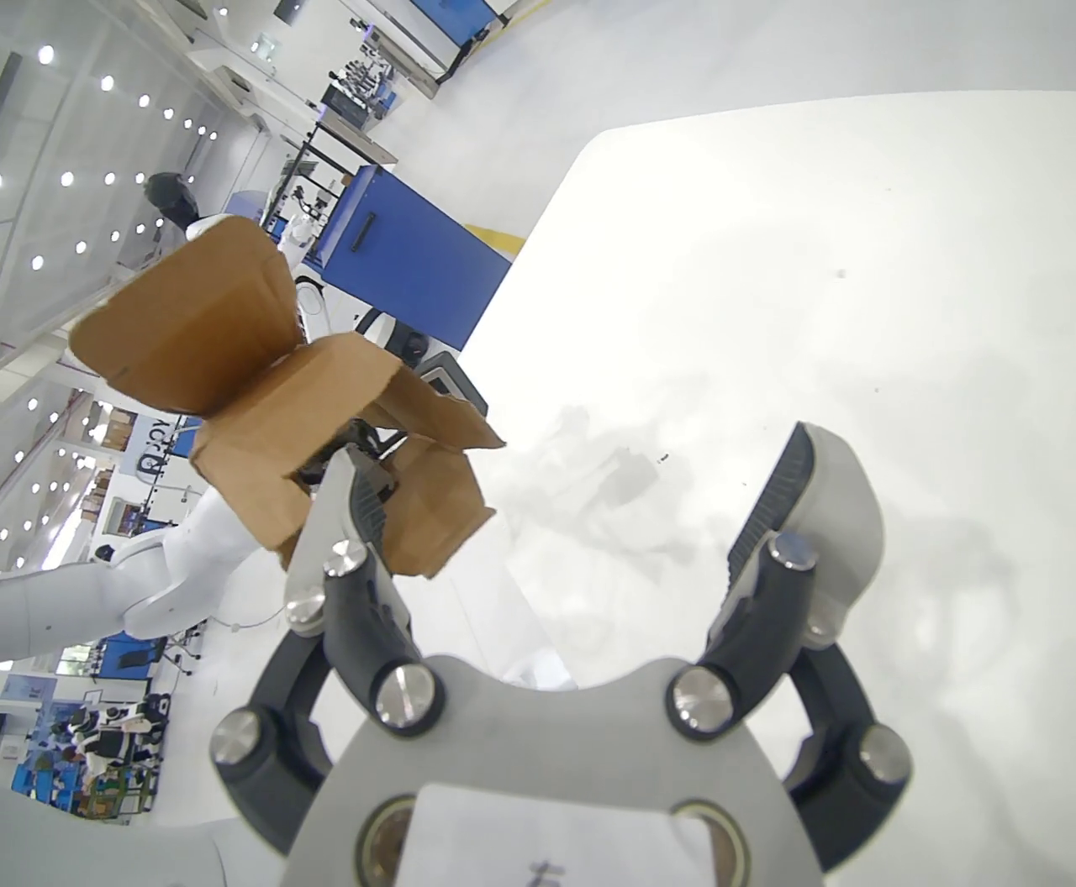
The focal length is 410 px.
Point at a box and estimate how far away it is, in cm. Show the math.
Location: (203, 337)
Opposite edges: (218, 489), (362, 337)
Size in pixels = √((362 − 218)² + (489 − 337)²) = 209 px
True size ≈ 8.2 cm
Depth = focal length × true size / size in pixels = 410 × 8.2 / 209 = 16.1 cm
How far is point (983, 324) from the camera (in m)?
0.25
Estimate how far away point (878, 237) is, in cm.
31.4
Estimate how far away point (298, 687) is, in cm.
7.3
